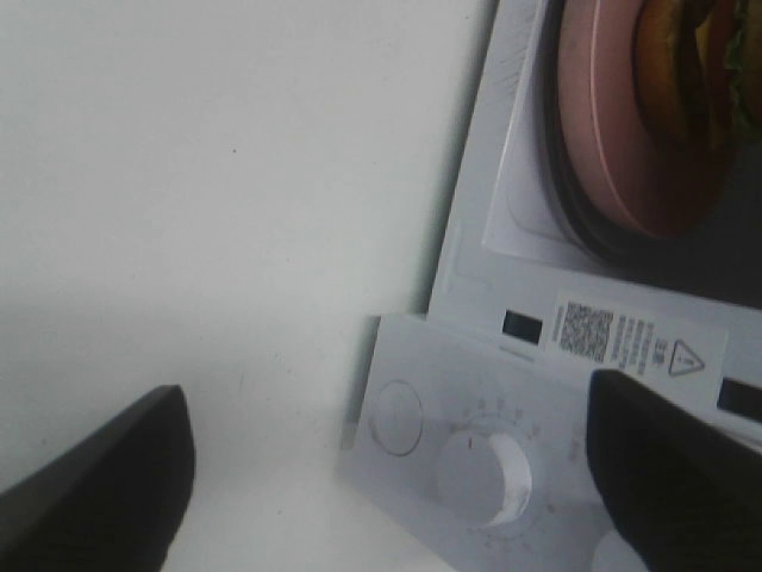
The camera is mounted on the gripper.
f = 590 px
Tell me the horizontal and vertical moves to align the end effector with the burger. In m, please.
Right: 0.172m and up: 0.066m.
I'm trying to aim at the white knob at (482, 470) — tell me the sideways and up/down shift. In m, please.
Right: 0.042m and down: 0.090m.
Quick one: fingertip distance to the pink plate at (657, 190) (m)?
0.307m.
How much reach is still needed along the approach axis to get level with the white knob at (482, 470) (m)?
0.092m.
Please report the left/right offset of the round button at (398, 411) from the gripper. In m, please.
Right: 0.011m.
What's the camera's distance to the burger (m)?
0.318m.
